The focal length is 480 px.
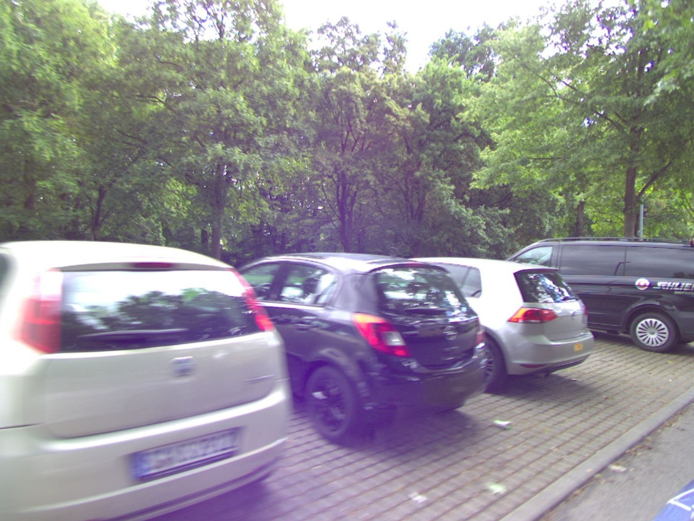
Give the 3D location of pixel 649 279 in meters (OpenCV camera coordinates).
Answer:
(5.21, 0.32, 8.87)

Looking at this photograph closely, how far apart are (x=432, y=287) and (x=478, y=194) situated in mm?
23881

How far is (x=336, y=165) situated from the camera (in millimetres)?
20408

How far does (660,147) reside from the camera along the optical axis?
505 inches

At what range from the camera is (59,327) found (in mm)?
3758

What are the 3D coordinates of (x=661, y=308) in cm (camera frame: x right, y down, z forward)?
(544, 80, 893)

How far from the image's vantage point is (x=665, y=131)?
1367 cm

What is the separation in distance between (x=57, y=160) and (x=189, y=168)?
227 inches

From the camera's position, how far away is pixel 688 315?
8.51 metres

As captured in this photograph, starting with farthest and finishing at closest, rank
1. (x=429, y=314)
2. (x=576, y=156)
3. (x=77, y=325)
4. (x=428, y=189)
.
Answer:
(x=428, y=189) → (x=576, y=156) → (x=429, y=314) → (x=77, y=325)

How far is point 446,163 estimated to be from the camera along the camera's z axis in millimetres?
22830

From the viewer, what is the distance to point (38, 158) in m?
15.4

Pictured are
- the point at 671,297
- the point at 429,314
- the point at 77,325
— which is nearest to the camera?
the point at 77,325

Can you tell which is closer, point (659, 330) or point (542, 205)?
point (659, 330)

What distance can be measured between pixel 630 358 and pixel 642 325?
143 centimetres

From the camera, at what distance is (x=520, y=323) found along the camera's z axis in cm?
539

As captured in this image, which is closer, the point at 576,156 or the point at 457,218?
the point at 576,156

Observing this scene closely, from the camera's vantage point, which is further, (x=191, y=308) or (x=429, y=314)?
(x=429, y=314)

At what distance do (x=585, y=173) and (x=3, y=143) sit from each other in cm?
1822

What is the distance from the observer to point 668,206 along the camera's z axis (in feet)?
118

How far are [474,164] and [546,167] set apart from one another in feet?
34.6

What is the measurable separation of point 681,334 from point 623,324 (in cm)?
85

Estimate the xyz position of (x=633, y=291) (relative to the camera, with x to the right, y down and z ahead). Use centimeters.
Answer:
(502, 53, 900)
